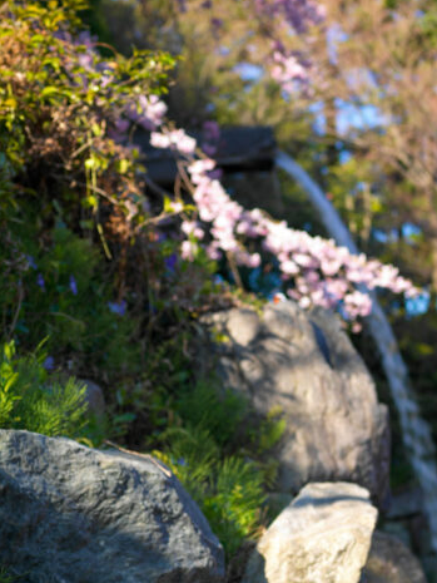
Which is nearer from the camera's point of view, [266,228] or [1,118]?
[1,118]

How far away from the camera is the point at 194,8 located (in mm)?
12711

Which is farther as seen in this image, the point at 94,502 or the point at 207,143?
the point at 207,143

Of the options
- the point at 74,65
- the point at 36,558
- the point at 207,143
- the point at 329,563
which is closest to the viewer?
the point at 36,558

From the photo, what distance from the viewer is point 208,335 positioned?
5.83 m

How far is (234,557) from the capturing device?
14.1ft

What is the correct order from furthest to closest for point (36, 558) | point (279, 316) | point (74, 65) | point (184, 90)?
1. point (184, 90)
2. point (279, 316)
3. point (74, 65)
4. point (36, 558)

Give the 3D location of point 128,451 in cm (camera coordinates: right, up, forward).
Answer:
(-39, -69, 387)

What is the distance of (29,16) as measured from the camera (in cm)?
506

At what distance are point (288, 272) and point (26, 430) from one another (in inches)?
140

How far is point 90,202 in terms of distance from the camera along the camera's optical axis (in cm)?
518

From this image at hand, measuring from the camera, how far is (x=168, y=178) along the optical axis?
28.8 ft

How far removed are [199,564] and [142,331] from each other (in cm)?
231

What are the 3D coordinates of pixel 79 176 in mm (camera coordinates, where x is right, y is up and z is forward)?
(-814, 673, 5273)

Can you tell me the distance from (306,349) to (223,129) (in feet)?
15.8

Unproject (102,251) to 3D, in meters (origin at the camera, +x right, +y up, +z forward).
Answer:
(-0.71, 0.24, 5.48)

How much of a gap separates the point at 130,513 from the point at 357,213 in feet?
32.9

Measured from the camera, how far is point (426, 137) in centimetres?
1121

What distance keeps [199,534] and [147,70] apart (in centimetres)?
283

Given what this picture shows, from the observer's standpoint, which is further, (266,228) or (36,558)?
(266,228)

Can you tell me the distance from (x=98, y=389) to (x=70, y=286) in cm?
63

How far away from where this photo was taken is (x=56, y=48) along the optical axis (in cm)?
511

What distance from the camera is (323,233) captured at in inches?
436
